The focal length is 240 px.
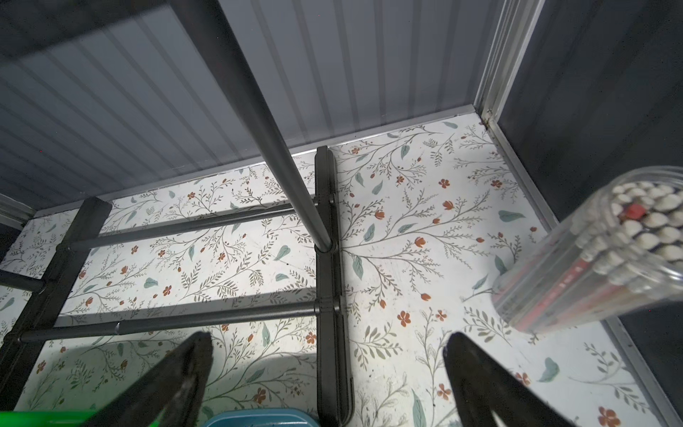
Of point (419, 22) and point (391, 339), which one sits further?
point (419, 22)

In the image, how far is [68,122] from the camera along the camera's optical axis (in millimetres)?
466

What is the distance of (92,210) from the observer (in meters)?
0.534

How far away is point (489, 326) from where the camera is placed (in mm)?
287

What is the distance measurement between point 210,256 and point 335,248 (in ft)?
0.800

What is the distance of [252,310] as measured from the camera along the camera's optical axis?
13.06 inches

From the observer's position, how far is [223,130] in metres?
0.503

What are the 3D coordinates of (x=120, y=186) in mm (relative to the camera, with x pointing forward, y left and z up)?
(619, 545, 56)

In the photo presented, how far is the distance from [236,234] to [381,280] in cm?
27.4

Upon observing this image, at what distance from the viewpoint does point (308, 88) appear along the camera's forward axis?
0.439 m

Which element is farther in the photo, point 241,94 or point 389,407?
point 389,407

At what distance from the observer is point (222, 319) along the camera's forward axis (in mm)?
338

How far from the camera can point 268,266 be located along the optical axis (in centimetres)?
39.6

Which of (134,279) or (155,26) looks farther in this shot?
(134,279)

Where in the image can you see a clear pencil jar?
(598, 259)

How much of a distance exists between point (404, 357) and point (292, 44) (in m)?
0.448

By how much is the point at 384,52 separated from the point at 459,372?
0.432 m

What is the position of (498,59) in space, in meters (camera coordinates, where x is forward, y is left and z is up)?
(0.401, -0.282, 0.235)
